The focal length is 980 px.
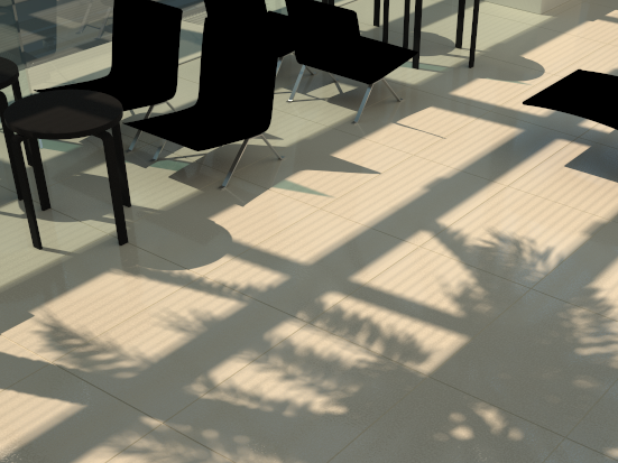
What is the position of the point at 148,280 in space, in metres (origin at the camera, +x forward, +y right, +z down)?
(6.00, -0.95, 0.31)

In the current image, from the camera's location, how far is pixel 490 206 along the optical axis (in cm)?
684

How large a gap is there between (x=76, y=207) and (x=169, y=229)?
71 centimetres

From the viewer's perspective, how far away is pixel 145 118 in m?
7.65

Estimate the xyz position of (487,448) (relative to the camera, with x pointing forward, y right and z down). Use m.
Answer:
(4.60, 0.86, 1.04)

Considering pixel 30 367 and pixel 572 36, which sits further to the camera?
pixel 572 36

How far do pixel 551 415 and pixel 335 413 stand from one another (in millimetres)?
1099

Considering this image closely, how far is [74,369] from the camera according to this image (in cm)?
522

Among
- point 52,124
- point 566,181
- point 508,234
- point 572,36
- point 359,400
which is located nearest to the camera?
point 359,400

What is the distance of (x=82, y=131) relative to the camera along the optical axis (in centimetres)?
598

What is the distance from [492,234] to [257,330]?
1.87 metres

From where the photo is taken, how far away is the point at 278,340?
544cm

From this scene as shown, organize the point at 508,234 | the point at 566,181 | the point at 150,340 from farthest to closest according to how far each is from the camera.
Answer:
1. the point at 566,181
2. the point at 508,234
3. the point at 150,340

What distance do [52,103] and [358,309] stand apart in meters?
2.28

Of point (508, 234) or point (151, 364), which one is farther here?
point (508, 234)

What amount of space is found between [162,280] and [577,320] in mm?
2475

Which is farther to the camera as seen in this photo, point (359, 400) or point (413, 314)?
point (413, 314)

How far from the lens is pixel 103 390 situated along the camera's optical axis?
5058 mm

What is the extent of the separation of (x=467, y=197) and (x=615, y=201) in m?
1.06

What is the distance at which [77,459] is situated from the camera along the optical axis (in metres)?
4.59

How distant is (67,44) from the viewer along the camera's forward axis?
823 centimetres

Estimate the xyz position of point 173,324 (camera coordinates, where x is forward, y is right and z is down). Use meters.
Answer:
(5.58, -0.76, 0.53)

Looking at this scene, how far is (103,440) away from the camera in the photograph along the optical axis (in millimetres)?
4712
